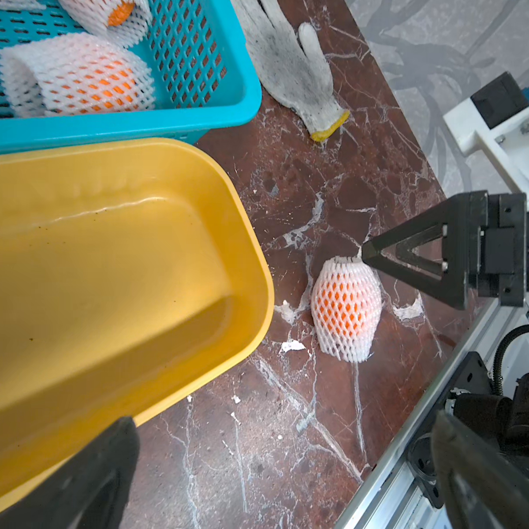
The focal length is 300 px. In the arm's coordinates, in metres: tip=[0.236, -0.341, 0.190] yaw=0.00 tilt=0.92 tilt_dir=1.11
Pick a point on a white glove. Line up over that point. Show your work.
White glove: at (295, 74)
Where the gripper would land: (173, 396)
Offset right in the image ≈ 0.111 m
Offset up in the image ≈ 0.368 m
Image right, in the arm's axes = (cos(yaw), sin(yaw)) = (cos(0.00), sin(0.00)) = (1.000, 0.000)
Image up, in the arm's axes = (-sin(yaw), cos(yaw)) = (0.000, 1.000)
Move = offset right × image right + offset up × image up = 0.111 × (1.000, 0.000) + 0.368 × (0.000, 1.000) = (0.111, 0.368) m
Target = tip + move = (0.236, -0.341) + (0.111, 0.368) = (0.347, 0.027) m
Length of the move = √(0.111² + 0.368²) = 0.384 m
Lined up before moving (within 0.02 m)? 0.384 ≥ 0.02, so no
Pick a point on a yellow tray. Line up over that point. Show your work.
Yellow tray: at (68, 285)
Where the gripper would land: (173, 396)
Offset right in the image ≈ -0.084 m
Offset up in the image ≈ 0.075 m
Image right, in the arm's axes = (cos(yaw), sin(yaw)) = (cos(0.00), sin(0.00)) = (1.000, 0.000)
Image up, in the arm's axes = (-sin(yaw), cos(yaw)) = (0.000, 1.000)
Move = offset right × image right + offset up × image up = -0.084 × (1.000, 0.000) + 0.075 × (0.000, 1.000) = (-0.084, 0.075) m
Target = tip + move = (0.236, -0.341) + (-0.084, 0.075) = (0.152, -0.266) m
Length of the move = √((-0.084)² + 0.075²) = 0.113 m
Lined up before moving (within 0.02 m)? 0.113 ≥ 0.02, so no
